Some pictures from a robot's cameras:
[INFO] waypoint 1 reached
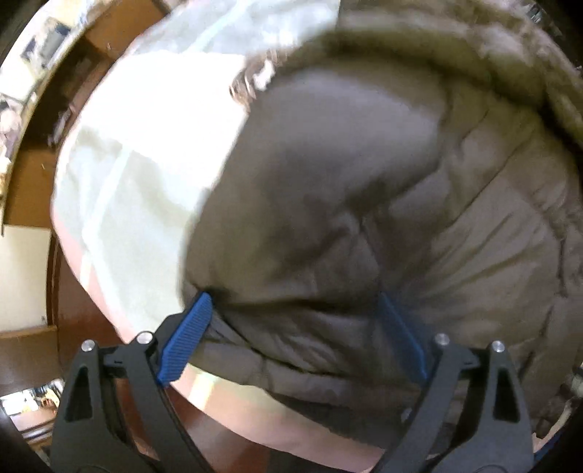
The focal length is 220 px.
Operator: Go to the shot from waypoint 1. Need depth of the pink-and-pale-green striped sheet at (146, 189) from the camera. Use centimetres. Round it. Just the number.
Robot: 18
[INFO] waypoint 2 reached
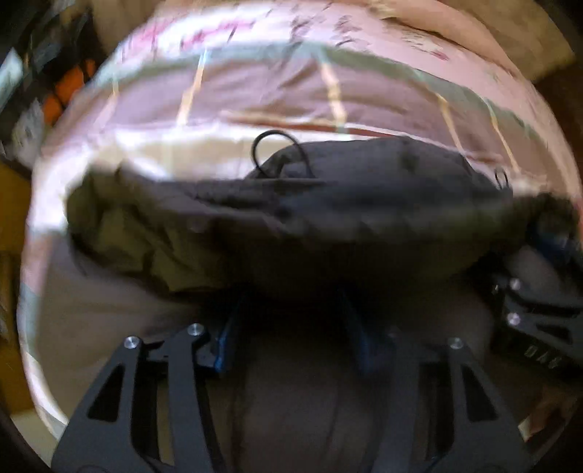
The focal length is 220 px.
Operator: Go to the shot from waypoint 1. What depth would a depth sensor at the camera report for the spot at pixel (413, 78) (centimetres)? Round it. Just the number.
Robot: 11
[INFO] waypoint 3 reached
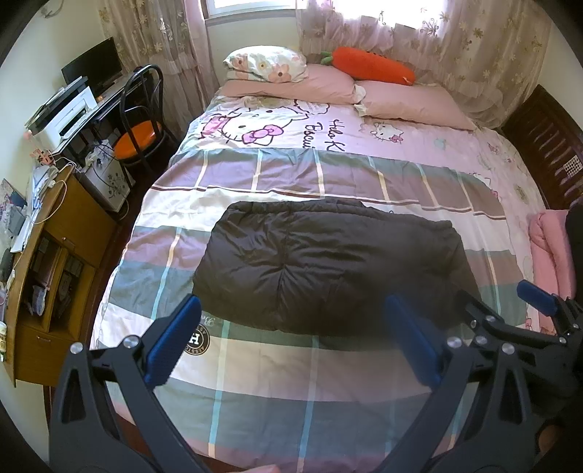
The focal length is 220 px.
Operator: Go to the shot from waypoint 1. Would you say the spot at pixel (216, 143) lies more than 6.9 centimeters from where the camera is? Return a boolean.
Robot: true
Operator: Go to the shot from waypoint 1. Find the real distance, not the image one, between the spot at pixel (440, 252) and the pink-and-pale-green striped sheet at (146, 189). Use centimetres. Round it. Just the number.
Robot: 24
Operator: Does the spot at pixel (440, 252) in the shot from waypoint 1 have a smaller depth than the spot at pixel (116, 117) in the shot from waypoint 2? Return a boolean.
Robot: true
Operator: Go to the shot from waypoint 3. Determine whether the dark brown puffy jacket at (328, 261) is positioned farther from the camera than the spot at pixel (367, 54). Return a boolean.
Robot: false
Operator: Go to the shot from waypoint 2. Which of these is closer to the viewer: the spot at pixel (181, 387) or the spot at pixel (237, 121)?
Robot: spot at pixel (181, 387)
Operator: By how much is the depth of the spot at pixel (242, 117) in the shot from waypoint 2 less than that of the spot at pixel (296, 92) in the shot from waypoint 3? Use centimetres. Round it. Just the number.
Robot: 66
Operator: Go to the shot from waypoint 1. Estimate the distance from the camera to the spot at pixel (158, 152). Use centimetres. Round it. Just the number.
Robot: 18
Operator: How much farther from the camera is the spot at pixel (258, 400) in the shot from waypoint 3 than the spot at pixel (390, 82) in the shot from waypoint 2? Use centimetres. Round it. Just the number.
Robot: 10
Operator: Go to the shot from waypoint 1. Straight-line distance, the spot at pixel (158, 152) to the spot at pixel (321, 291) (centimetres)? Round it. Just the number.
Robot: 19
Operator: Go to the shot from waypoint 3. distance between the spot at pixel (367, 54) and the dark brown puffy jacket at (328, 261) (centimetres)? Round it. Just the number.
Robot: 114
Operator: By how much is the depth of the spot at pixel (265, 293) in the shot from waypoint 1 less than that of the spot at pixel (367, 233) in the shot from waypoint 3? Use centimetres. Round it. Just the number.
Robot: 32
